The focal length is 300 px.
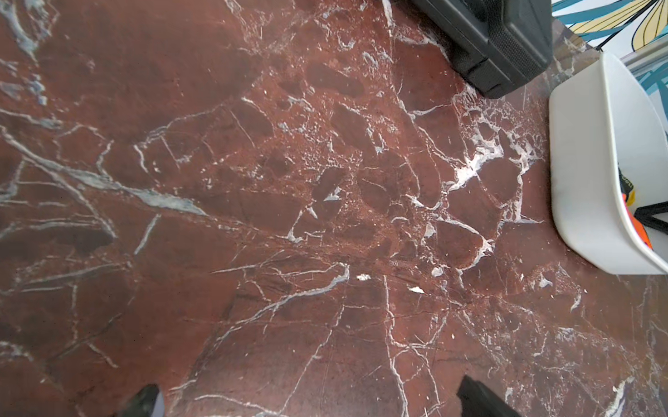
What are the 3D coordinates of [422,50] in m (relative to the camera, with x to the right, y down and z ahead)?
(0.085, -0.142, 0.309)

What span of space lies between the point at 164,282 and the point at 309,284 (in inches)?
3.15

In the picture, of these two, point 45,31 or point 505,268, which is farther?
point 505,268

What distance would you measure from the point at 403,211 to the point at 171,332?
175mm

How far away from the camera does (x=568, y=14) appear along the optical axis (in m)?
0.568

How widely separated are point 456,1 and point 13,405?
0.376m

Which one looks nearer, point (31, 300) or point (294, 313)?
point (31, 300)

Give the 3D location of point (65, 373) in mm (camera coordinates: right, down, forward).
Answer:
(-112, 65, 117)

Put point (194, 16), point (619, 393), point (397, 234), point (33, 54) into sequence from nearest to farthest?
point (33, 54) → point (194, 16) → point (397, 234) → point (619, 393)

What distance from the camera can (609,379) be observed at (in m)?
0.340

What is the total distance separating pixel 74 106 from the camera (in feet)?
0.470

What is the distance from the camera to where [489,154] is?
1.068 feet

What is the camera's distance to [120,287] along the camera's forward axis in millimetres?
134

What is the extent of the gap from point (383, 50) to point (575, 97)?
27.0 cm

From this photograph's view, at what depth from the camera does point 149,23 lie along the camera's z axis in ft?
0.570

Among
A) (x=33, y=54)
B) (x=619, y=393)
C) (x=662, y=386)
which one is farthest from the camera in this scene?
(x=662, y=386)

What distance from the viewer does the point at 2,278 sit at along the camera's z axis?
114mm

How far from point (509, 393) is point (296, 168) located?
0.241 meters

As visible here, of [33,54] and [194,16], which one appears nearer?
[33,54]

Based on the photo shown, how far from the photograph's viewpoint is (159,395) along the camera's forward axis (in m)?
0.094

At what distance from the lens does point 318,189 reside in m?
0.206

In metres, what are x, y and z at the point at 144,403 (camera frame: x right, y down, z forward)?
(-0.053, 0.051, 0.079)

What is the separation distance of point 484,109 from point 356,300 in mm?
254
